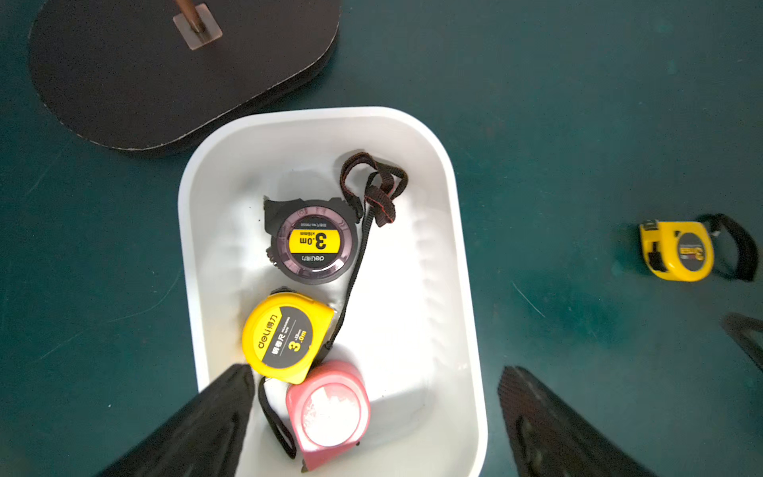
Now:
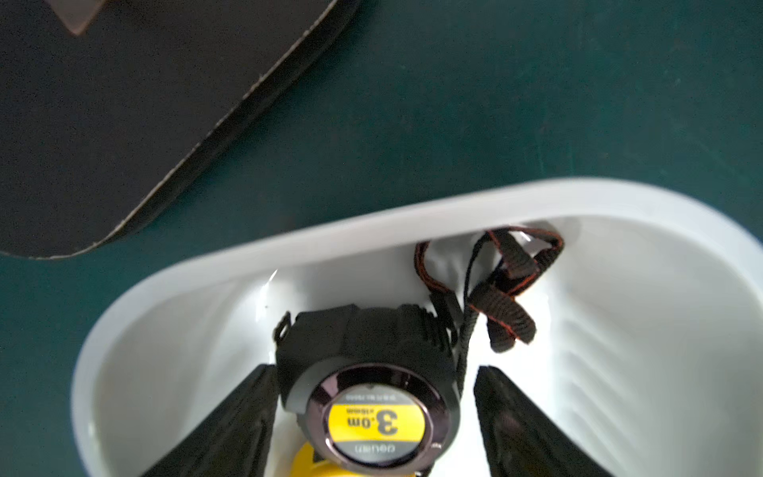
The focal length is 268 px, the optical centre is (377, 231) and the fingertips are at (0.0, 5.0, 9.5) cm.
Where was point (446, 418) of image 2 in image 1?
[351, 234]
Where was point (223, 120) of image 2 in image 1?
[256, 96]
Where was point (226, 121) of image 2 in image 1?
[256, 98]
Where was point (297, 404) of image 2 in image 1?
[273, 232]
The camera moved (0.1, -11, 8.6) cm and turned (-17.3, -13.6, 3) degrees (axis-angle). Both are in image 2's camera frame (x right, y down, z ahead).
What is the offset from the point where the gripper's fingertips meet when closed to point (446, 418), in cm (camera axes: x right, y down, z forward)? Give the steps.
Same point in image 1: (351, 234)
Lens distortion: small
With the camera's turn undone = (351, 234) rotated by (17.3, 13.6, -3) degrees = (414, 150)
Parallax in y = 150 − 418 = -268 px
Pixels from centre = 150 − 231 = -81 px
Depth = (focal length × move down − pixels from centre × move ahead) ÷ parallax = (268 × (-11) − (-81) × 8.6) ÷ (-268) = (-2948 − (-696.6)) ÷ (-268) = -2251.4 ÷ (-268) = 8.4 cm
Right of the camera ≈ 2.2 cm
Down from the camera ≈ 5.5 cm
Offset = (right, down, depth) − fingertips = (2.2, 5.5, 8.4) − (0.0, 5.0, 9.5) = (2.2, 0.5, -1.1) cm
Between the fingers? maybe
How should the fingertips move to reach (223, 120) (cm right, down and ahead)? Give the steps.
Same point in image 1: (256, 96)
Lens distortion: small, but non-square pixels can throw off triangulation
Estimated depth ≈ 8.7 cm
Right of the camera ≈ -5.0 cm
Down from the camera ≈ -3.4 cm
Offset = (right, down, depth) − fingertips = (-5.0, -3.4, 8.7) − (0.0, 5.0, 9.5) = (-5.0, -8.4, -0.8) cm
Between the fingers? no
